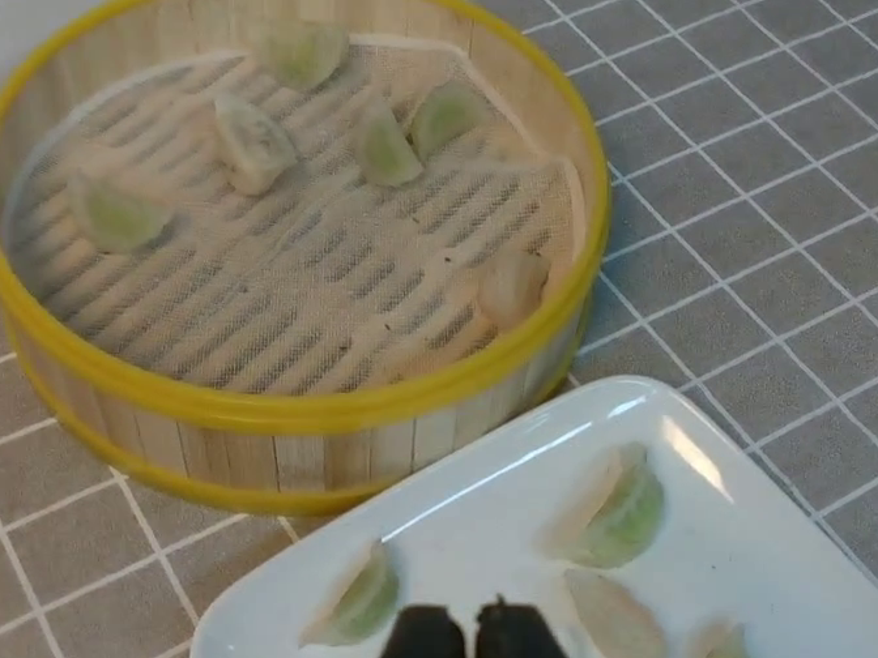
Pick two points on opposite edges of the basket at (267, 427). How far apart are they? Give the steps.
Real size: about 26.3 cm
Edges: (21, 365), (563, 76)
Size in the image = sqrt((563 - 21)^2 + (365 - 76)^2) = 614 px
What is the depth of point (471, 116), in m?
0.553
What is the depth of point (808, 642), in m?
0.443
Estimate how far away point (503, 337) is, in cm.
48.6
